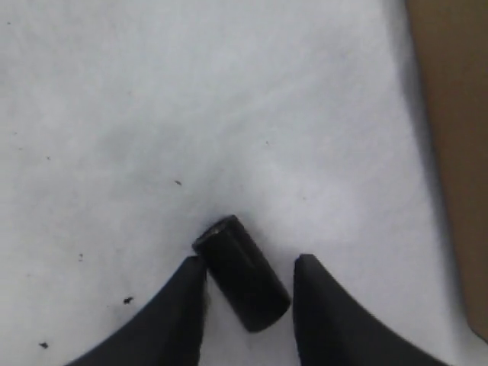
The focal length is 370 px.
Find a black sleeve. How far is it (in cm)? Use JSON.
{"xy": [240, 272], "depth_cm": 10.4}
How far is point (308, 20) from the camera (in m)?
0.123
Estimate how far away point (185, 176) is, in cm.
12.6
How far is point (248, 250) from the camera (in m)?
0.106
